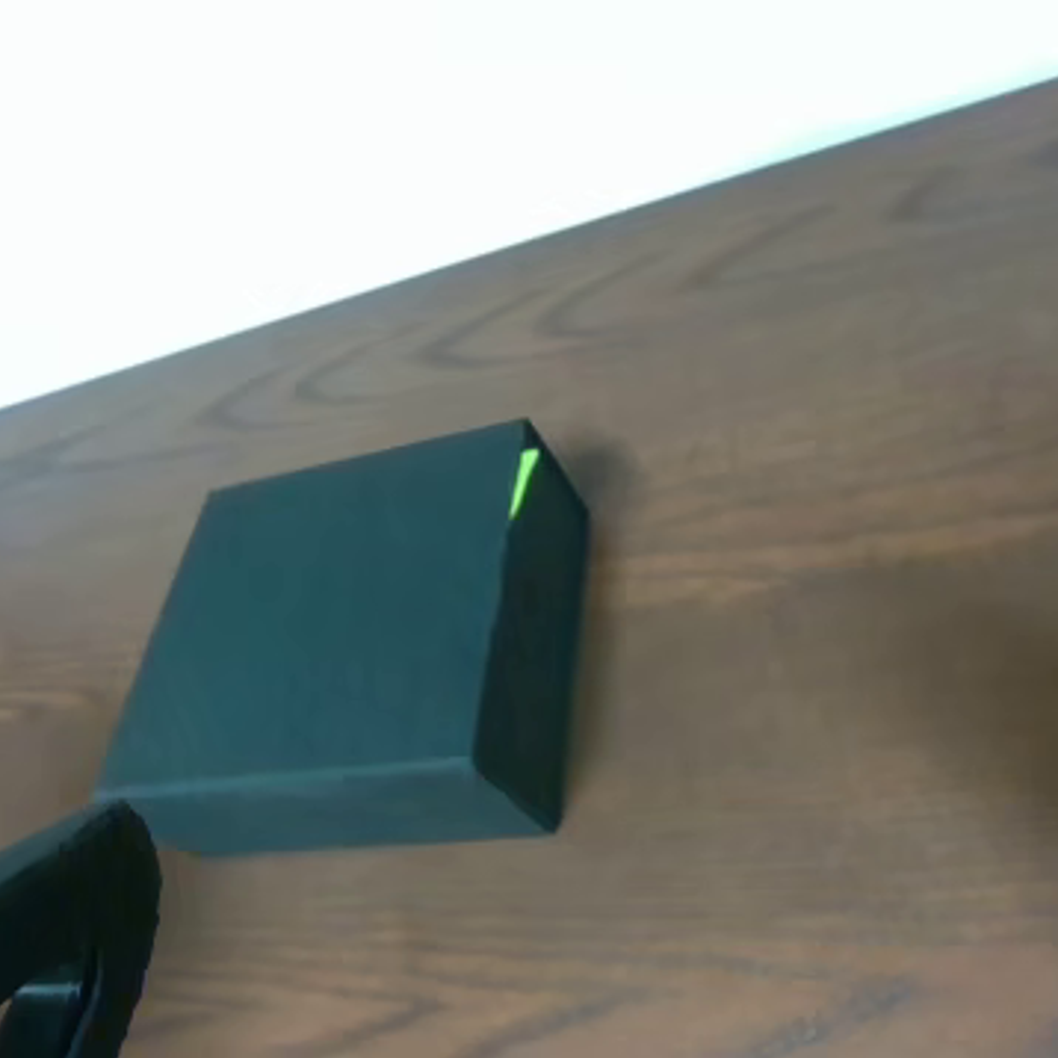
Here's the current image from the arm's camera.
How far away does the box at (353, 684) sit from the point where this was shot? 41.7 centimeters
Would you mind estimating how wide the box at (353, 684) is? 21.5 centimeters
